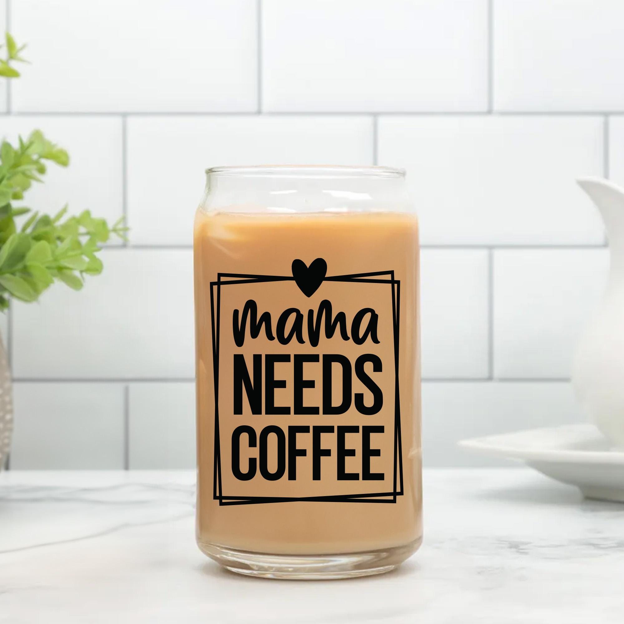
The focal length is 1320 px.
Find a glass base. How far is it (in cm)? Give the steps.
Location: (310, 563)
Edges: (205, 553), (416, 548)
Size in pixels = sqrt((416 - 205)^2 + (553 - 548)^2) = 211 px
Real size ≈ 6.9 cm
Distance = focal length * real size / size in pixels = 1320 * 6.9 / 211 = 43.2 cm
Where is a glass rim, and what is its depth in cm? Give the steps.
Location: (307, 170)
Edges: (206, 170), (404, 170)
Size in pixels = 404 - 206 = 198 px
Real size ≈ 6.6 cm
Distance = focal length * real size / size in pixels = 1320 * 6.6 / 198 = 44.0 cm
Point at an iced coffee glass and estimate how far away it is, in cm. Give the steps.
Location: (306, 372)
Edges: (303, 166), (309, 575)
Size in pixels = sqrt((309 - 303)^2 + (575 - 166)^2) = 409 px
Real size ≈ 13.3 cm
Distance = focal length * real size / size in pixels = 1320 * 13.3 / 409 = 42.9 cm
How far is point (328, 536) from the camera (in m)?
0.424
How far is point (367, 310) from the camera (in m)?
0.429
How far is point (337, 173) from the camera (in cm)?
43.5
